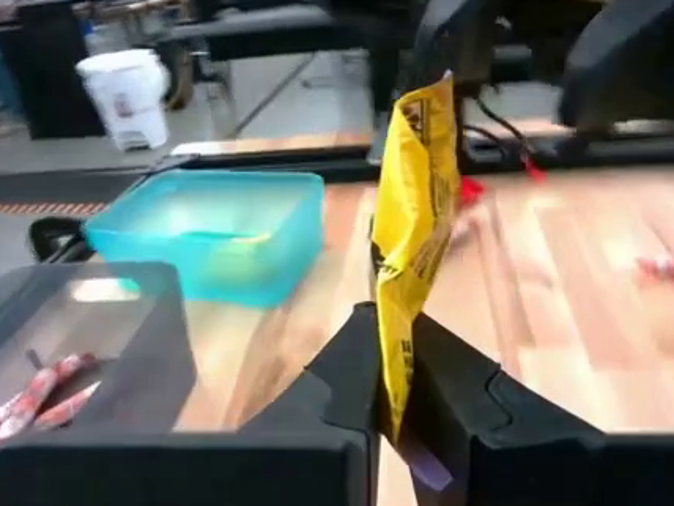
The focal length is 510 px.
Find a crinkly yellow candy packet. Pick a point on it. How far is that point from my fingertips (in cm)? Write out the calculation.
Where the fingertips would meet: pixel (388, 325), depth ≈ 11.0 cm
Crinkly yellow candy packet: pixel (408, 218), depth ≈ 7.6 cm
Forward = object depth − fingertip depth = 7.6 − 11.0 = -3.4 cm
Right of the fingertips ≈ 0.0 cm
Down from the fingertips ≈ -2.2 cm
Distance = √(forward² + right² + down²) = √((-3.4)² + 0.0² + (-2.2)²) = 4.0 cm
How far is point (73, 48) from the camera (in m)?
3.56
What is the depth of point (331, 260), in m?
0.46
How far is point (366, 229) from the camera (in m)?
0.50
